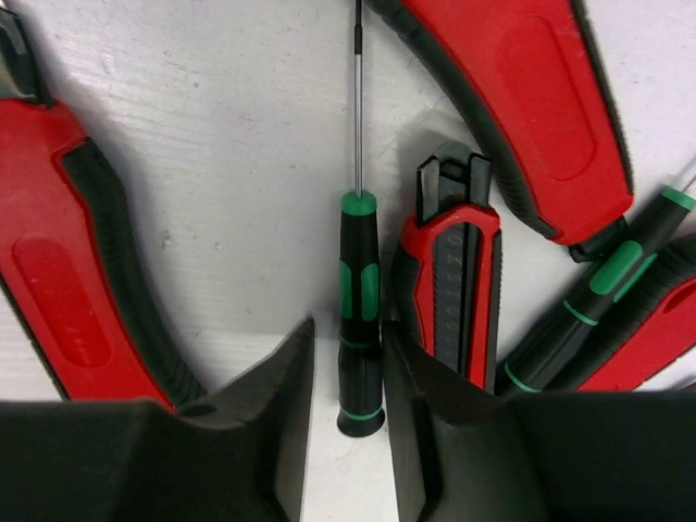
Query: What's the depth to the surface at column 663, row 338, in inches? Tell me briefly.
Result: 6.0 inches or so.
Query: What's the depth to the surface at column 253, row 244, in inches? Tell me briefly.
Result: 5.0 inches or so.
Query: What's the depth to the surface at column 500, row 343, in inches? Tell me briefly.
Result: 6.7 inches or so.
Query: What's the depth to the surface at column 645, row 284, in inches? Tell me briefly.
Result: 5.6 inches or so.
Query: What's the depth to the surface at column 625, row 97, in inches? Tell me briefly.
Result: 4.6 inches or so.
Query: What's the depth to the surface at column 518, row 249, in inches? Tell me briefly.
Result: 5.6 inches or so.
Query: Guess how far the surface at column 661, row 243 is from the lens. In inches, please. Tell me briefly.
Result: About 5.4 inches.
